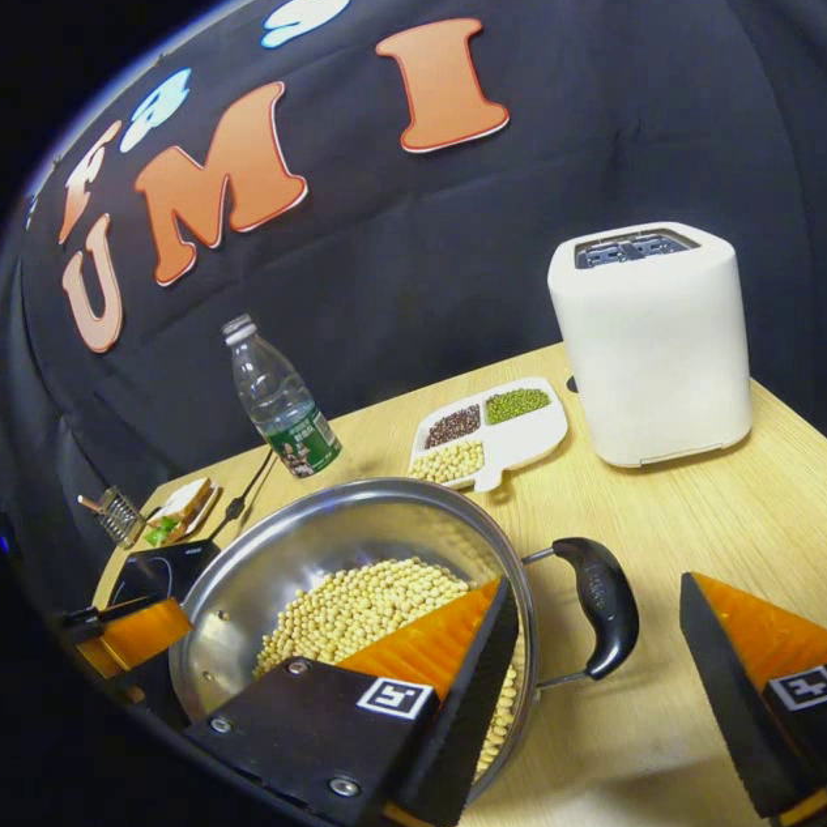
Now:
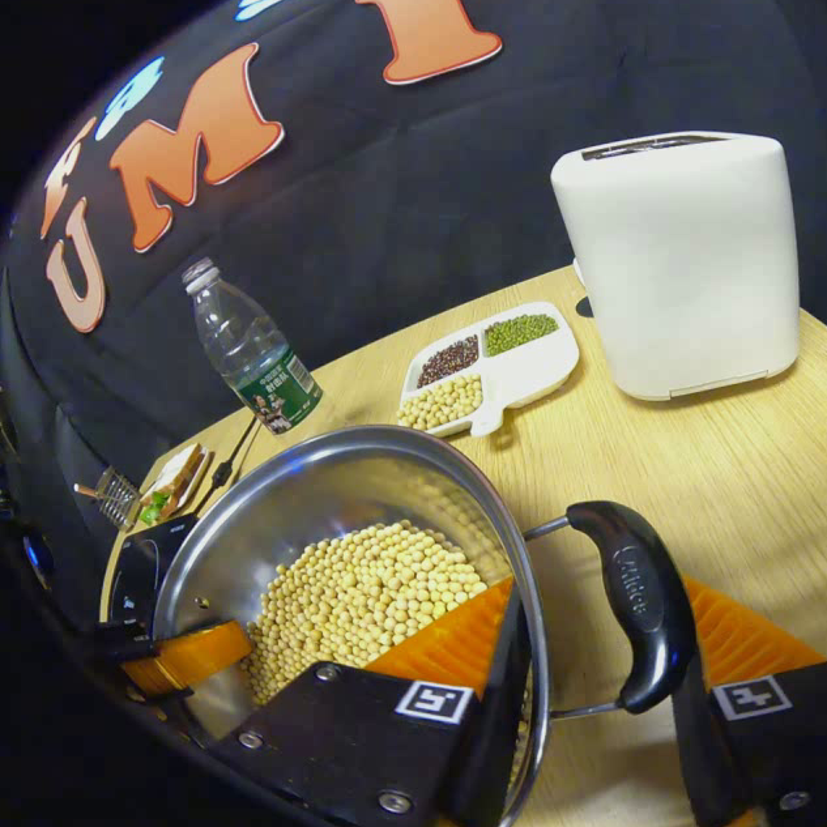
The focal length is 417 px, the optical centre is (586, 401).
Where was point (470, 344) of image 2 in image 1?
[473, 412]
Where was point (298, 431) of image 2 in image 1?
[319, 478]
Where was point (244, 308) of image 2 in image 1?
[278, 366]
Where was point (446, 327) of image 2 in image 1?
[451, 394]
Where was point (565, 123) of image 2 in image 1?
[564, 200]
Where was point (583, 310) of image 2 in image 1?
[571, 386]
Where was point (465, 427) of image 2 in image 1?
[469, 484]
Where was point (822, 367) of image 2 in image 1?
[772, 438]
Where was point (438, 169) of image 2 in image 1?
[448, 243]
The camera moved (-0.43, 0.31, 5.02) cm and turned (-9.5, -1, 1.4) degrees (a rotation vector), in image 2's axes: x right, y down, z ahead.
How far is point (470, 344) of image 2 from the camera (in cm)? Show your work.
Same point in image 1: (473, 412)
Lens distortion: too large to triangulate
Depth ≈ 35.5 cm
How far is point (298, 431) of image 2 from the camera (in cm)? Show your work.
Same point in image 1: (319, 478)
Lens distortion: too large to triangulate
Depth ≈ 25.9 cm
